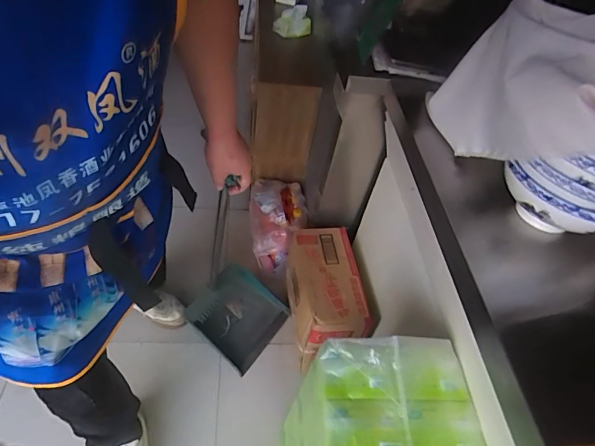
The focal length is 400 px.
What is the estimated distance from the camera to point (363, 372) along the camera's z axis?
0.64m

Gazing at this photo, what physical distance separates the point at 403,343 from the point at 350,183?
698mm

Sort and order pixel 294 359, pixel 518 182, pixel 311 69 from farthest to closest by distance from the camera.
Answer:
pixel 311 69 → pixel 294 359 → pixel 518 182

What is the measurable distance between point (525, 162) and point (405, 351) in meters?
0.33

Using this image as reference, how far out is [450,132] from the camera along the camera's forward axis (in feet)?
2.55

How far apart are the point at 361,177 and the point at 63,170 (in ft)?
3.22

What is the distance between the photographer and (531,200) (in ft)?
1.95

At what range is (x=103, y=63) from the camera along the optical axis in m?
0.27

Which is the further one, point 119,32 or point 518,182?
point 518,182

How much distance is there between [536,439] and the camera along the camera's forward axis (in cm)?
45.5

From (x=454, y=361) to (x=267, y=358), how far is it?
2.193 ft

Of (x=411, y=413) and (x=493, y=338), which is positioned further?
(x=411, y=413)

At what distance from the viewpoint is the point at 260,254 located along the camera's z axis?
1323 millimetres

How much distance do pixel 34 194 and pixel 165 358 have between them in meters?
1.00

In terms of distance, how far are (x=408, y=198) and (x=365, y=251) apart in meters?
0.28

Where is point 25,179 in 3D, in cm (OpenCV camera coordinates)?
(-19.7, -3.1, 28.0)

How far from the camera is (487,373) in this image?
535mm

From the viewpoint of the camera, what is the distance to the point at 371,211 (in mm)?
1142

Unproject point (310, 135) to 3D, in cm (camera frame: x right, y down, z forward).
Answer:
(4.2, -29.3, 135.1)

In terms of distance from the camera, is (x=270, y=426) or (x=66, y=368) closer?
(x=66, y=368)

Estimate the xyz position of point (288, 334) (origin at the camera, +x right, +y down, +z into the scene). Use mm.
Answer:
(-31, 351, 1262)

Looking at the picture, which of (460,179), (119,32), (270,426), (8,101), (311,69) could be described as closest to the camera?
(8,101)

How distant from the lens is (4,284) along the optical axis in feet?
1.50
